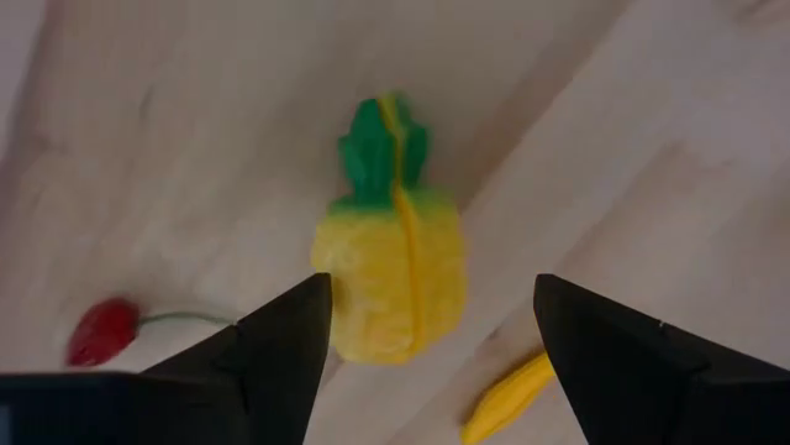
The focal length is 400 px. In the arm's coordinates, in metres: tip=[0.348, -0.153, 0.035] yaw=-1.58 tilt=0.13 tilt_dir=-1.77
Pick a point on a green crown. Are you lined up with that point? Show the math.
Green crown: at (369, 158)
Where the gripper would land: (432, 289)
Offset right in the image ≈ -0.016 m
Offset up in the image ≈ 0.034 m
Image right, in the arm's axes = (cos(yaw), sin(yaw)) = (cos(-1.58), sin(-1.58)) = (-0.009, -1.000)
Image up, in the arm's axes = (-sin(yaw), cos(yaw)) = (1.000, -0.009)
Move = offset right * image right + offset up * image up = -0.016 * (-0.009, -1.000) + 0.034 * (1.000, -0.009) = (0.034, 0.016) m
Goal = tip + move = (0.348, -0.153) + (0.034, 0.016) = (0.382, -0.137) m
Distance to move = sqrt(0.034^2 + 0.016^2) = 0.038 m
Lined up (within 0.02 m)? 0.038 >= 0.02, so no
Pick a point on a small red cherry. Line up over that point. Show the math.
Small red cherry: at (103, 333)
Where the gripper would land: (432, 289)
Offset right in the image ≈ -0.115 m
Offset up in the image ≈ -0.030 m
Image right, in the arm's axes = (cos(yaw), sin(yaw)) = (cos(-1.58), sin(-1.58)) = (-0.009, -1.000)
Image up, in the arm's axes = (-sin(yaw), cos(yaw)) = (1.000, -0.009)
Move = offset right * image right + offset up * image up = -0.115 * (-0.009, -1.000) + (-0.030) * (1.000, -0.009) = (-0.029, 0.115) m
Goal = tip + move = (0.348, -0.153) + (-0.029, 0.115) = (0.319, -0.038) m
Distance to move = sqrt((-0.029)^2 + 0.115^2) = 0.119 m
Lined up before moving (within 0.02 m)? 0.119 >= 0.02, so no
